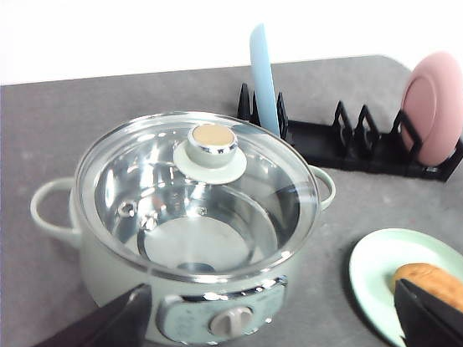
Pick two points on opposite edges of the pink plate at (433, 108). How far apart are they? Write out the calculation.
Physical size ≈ 19.2 cm
Opposite edges: (421, 164), (447, 52)
Size in pixels = √((447 - 421)² + (164 - 52)²) = 115 px
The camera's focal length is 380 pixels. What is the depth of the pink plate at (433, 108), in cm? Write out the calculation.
Depth = focal length · physical size / size in pixels = 380 · 19.2 / 115 = 63.4 cm
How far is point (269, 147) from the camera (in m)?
0.471
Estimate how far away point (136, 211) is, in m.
0.452
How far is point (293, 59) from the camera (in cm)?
100.6
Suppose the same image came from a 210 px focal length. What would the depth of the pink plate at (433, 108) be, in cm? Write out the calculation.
Depth = focal length · physical size / size in pixels = 210 · 19.2 / 115 = 35.1 cm
